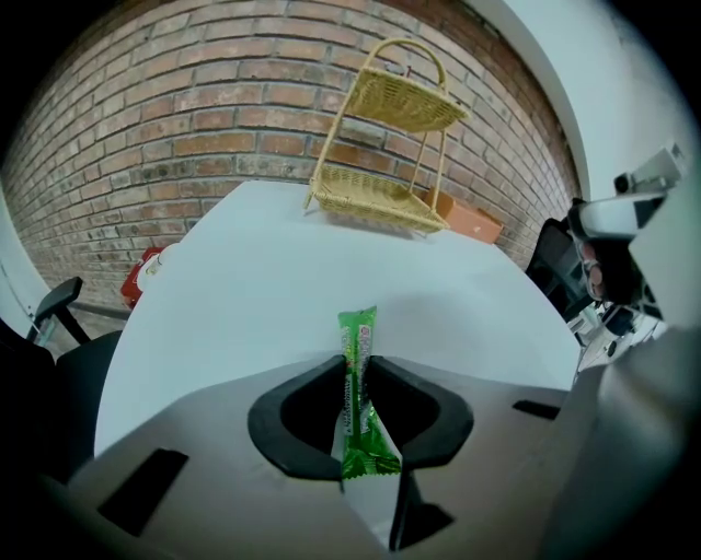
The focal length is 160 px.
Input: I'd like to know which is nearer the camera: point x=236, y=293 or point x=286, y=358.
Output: Point x=286, y=358.
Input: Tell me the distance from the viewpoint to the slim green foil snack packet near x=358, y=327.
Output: 116 millimetres.
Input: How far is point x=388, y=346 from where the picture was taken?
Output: 130 millimetres.
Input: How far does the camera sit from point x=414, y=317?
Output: 160 millimetres.
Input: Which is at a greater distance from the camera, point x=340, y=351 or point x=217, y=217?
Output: Point x=217, y=217.
